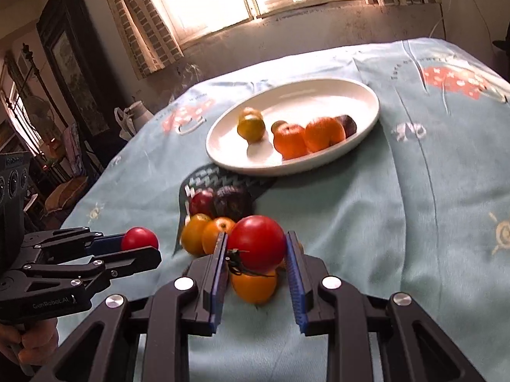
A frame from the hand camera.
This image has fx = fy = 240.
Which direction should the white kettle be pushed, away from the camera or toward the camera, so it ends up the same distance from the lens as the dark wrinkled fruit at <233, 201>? toward the camera
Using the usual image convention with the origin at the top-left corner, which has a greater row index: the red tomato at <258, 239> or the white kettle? the red tomato
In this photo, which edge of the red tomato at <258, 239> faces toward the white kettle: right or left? left
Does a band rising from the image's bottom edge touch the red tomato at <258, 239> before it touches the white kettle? yes
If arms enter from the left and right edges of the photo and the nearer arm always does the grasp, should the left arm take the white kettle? yes
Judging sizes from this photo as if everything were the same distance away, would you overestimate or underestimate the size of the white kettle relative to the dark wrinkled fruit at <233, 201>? underestimate
